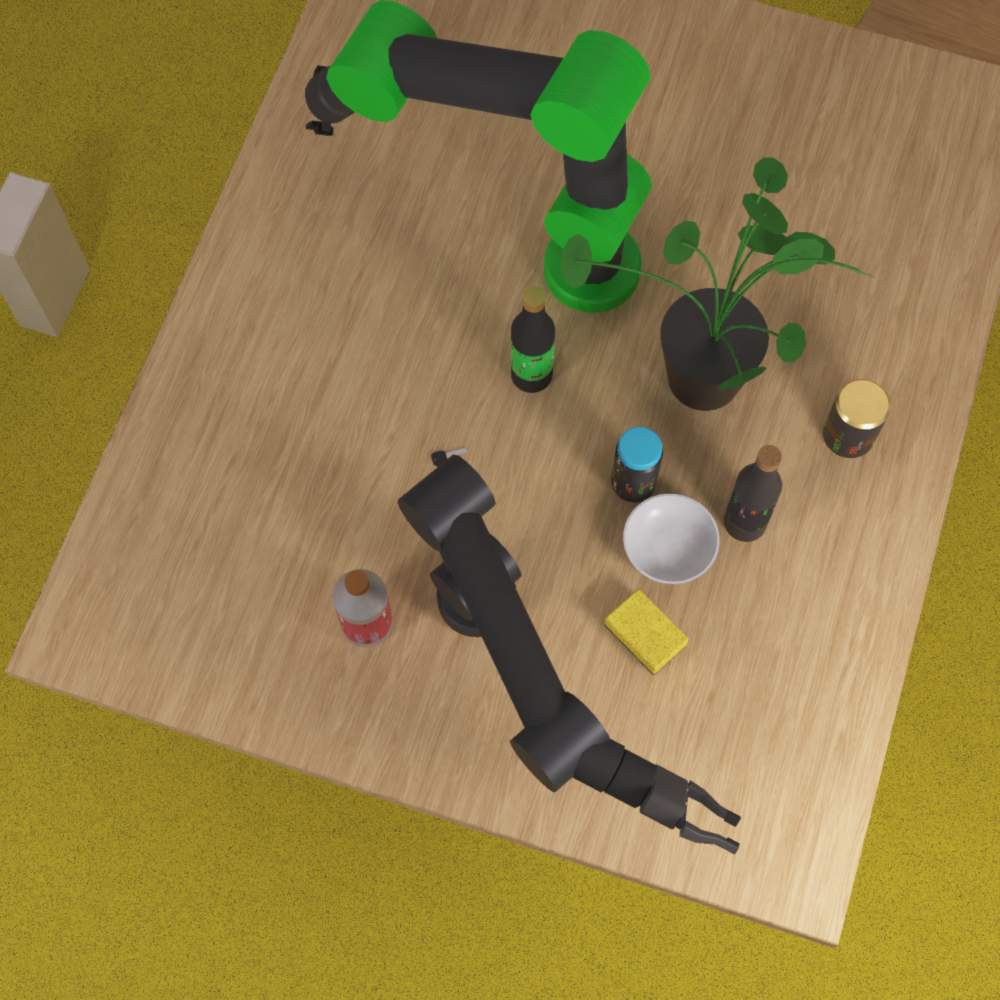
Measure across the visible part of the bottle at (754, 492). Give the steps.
Actual size: about 5.8 cm
Endpoints: (734, 485), (777, 500)
Apparent size = sqrt((777 - 734)^2 + (500 - 485)^2) = 46 px
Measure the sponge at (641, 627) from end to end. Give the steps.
Actual size: about 10.1 cm
Endpoints: (619, 605), (672, 658)
Apparent size = sqrt((672 - 619)^2 + (658 - 605)^2) = 75 px
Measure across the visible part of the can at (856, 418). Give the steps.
Actual size: about 7.1 cm
Endpoints: (832, 407), (880, 430)
Apparent size = sqrt((880 - 832)^2 + (430 - 407)^2) = 53 px
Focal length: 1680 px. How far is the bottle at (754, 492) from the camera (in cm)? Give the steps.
Distance from the camera = focal length * actual size / apparent size = 1680 * 5.8 / 46 = 211.8 cm
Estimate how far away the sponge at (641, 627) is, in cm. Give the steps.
Distance from the camera = focal length * actual size / apparent size = 1680 * 10.1 / 75 = 226.2 cm
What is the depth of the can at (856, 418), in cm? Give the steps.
Distance from the camera = focal length * actual size / apparent size = 1680 * 7.1 / 53 = 225.1 cm
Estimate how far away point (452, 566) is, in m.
2.011
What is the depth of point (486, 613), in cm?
198.8
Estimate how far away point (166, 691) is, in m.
2.232
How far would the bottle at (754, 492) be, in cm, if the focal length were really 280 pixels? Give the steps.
Distance from the camera = focal length * actual size / apparent size = 280 * 5.8 / 46 = 35.3 cm
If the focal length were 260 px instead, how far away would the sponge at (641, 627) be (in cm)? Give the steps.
Distance from the camera = focal length * actual size / apparent size = 260 * 10.1 / 75 = 35.0 cm
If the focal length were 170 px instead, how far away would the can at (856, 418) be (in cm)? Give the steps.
Distance from the camera = focal length * actual size / apparent size = 170 * 7.1 / 53 = 22.8 cm
